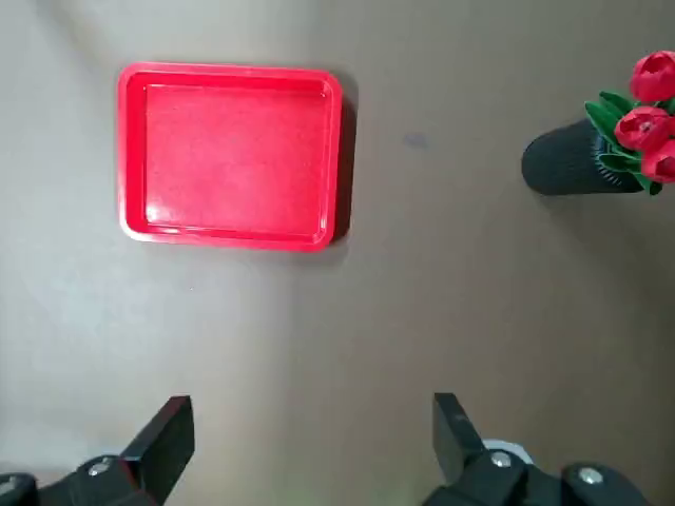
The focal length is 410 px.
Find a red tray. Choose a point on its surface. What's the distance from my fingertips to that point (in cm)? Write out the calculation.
Where the fingertips would meet: pixel (316, 397), depth: about 15.6 cm
Red tray: pixel (228, 148), depth: about 63.1 cm
Forward = object depth - fingertip depth = 63.1 - 15.6 = 47.5 cm
Right of the fingertips: about -16.3 cm
Down from the fingertips: about -22.0 cm
Total distance = sqrt(forward^2 + right^2 + down^2) = sqrt(47.5^2 + (-16.3)^2 + (-22.0)^2) = 54.8 cm
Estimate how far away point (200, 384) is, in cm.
68.2
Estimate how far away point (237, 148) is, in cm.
63.0
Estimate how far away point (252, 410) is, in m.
0.684
